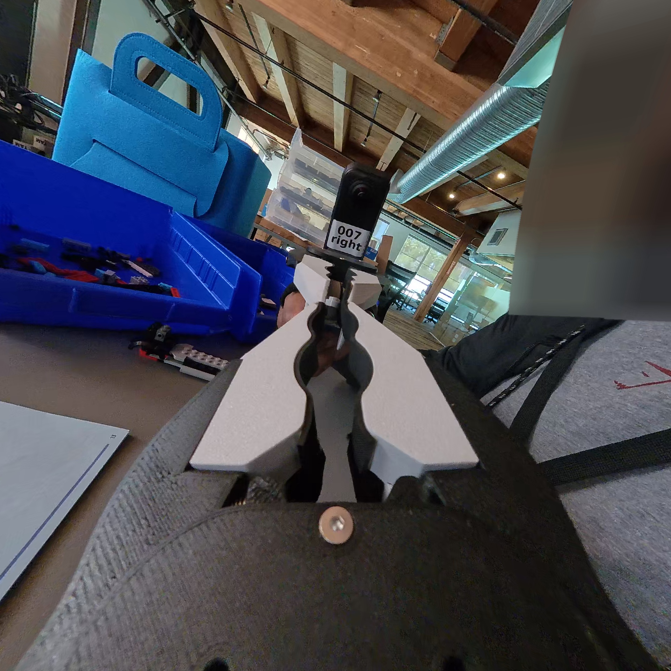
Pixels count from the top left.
[request] How much distance separates the camera from the blue felt bag @ 145,145?
[reply] 49.6 centimeters.
[request] What's the distance to the partly built lego model @ 188,357 from the camera position?
[reply] 28.2 centimeters.
[request] Verify: point 530,433 has smaller depth from the camera than the blue bin @ 203,276. Yes or no?
[reply] Yes.
[request] Compute the depth of point 518,116 in camera coordinates.
[reply] 224.5 centimeters.
[request] camera to point 9,17 distance pls
[reply] 278.6 centimeters.
